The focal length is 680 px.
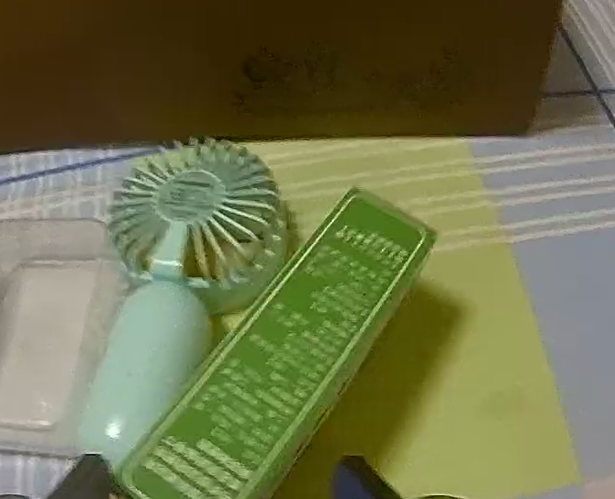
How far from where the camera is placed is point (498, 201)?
276 mm

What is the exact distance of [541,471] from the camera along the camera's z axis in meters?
0.212

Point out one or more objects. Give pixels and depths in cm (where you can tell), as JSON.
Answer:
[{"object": "teal hand fan", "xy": [170, 333], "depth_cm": 22.0}, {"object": "long green box", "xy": [280, 370], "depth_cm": 15.4}, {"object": "open brown box", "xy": [188, 39], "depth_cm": 25.1}, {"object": "clear plastic case", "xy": [32, 351]}]

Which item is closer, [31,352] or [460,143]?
[31,352]

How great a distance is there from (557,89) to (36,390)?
0.874 feet

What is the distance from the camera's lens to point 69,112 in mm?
282

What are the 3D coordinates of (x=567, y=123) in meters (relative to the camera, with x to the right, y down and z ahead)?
(0.120, -0.059, 0.298)

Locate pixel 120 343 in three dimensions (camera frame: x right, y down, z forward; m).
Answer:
(-0.061, 0.031, 0.219)

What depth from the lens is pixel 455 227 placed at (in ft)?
0.883

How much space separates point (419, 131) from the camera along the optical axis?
293 mm

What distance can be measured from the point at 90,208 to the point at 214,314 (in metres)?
0.083

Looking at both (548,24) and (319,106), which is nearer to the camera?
(548,24)

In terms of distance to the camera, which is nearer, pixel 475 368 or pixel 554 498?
pixel 554 498

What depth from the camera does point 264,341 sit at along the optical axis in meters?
0.157

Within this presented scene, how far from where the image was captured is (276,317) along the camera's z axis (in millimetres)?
159

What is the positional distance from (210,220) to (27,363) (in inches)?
3.55

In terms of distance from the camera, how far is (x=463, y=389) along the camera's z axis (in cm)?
23.1

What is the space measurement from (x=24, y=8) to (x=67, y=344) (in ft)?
0.426
